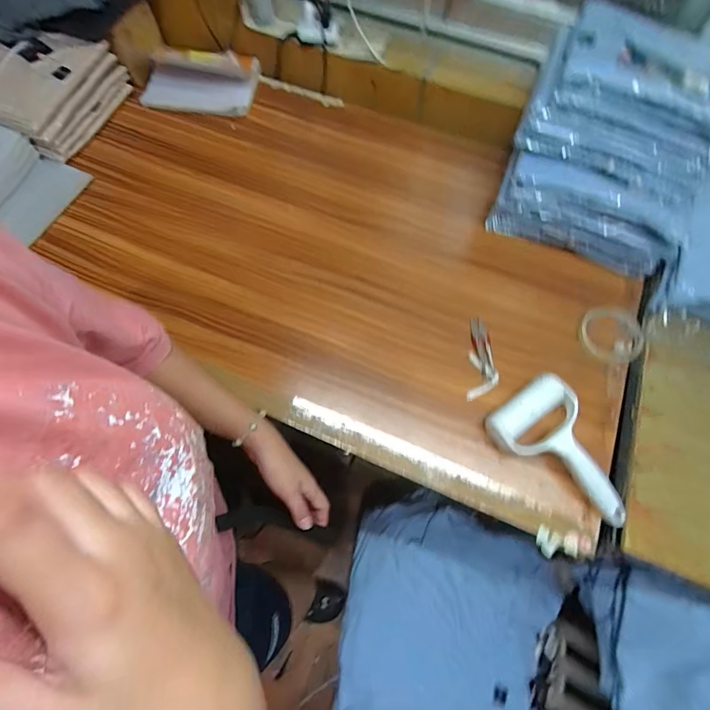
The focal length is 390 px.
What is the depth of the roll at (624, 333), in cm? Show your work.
Edge pixels: (578, 336), (644, 336)
True size across the line of sight ~ 9.9 cm
Size in the image = 644 - 578 = 66 px
Depth = focal length * true size / size in the image = 390 * 9.9 / 66 = 58.5 cm
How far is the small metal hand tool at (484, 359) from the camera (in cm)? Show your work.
Edge pixels: (478, 318), (475, 399)
True size across the line of sight ~ 11.9 cm
Size in the image = sqrt((478 - 475)**2 + (399 - 318)**2) = 81 px
Depth = focal length * true size / size in the image = 390 * 11.9 / 81 = 57.3 cm
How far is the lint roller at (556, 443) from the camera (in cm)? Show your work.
Edge pixels: (484, 421), (625, 520)
True size across the line of sight ~ 22.3 cm
Size in the image = sqrt((625 - 484)**2 + (520 - 421)**2) = 172 px
Depth = focal length * true size / size in the image = 390 * 22.3 / 172 = 50.6 cm
